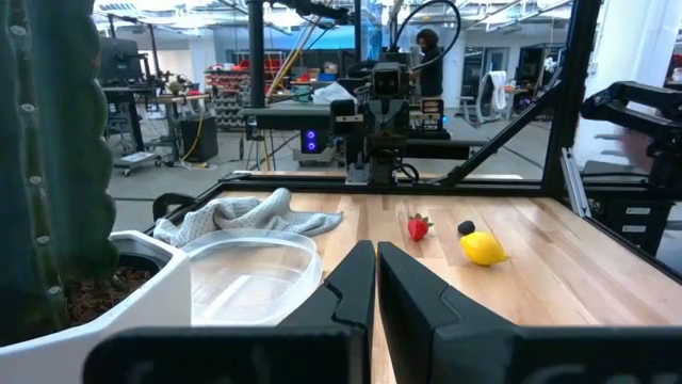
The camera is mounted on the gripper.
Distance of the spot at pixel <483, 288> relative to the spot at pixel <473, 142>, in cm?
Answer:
77 cm
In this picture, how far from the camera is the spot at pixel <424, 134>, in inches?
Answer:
45 in
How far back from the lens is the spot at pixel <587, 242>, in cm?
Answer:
58 cm
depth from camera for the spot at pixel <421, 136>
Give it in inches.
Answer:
45 in
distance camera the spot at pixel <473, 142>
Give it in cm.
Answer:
112 cm
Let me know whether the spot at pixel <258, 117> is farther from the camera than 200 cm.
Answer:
no
